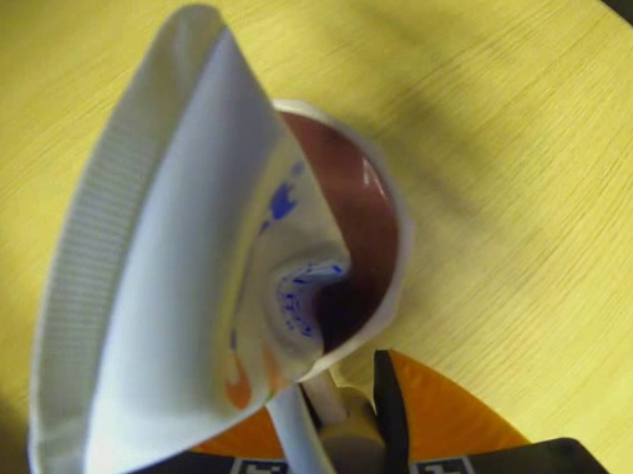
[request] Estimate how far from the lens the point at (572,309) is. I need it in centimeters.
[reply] 17.3 centimeters
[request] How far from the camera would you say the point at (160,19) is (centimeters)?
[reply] 22.2 centimeters
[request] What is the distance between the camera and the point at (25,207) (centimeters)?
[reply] 20.6 centimeters
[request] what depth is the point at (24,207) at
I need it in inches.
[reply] 8.1 inches
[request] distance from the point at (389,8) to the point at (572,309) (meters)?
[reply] 0.229 meters
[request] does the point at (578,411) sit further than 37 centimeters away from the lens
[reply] no
